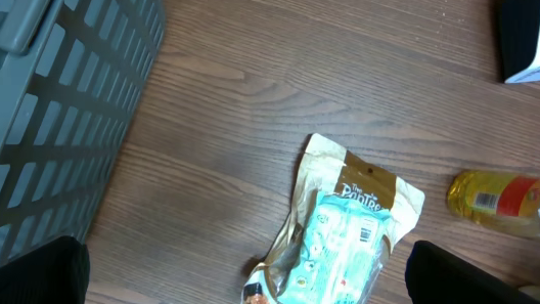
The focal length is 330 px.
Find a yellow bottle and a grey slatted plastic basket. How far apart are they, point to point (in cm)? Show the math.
Yellow bottle: pixel (511, 203), depth ≈ 31.1 cm
Grey slatted plastic basket: pixel (37, 40), depth ≈ 14.0 cm
Gap in the image plane ≈ 35.8 cm
Depth gap = 31.1 − 14.0 = 17.1 cm
Straight-line distance = √(gap in the image plane² + depth gap²) = √(35.8² + 17.1²) = 39.7 cm
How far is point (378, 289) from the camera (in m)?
0.39
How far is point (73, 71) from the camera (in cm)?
20.1
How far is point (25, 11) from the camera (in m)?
0.13
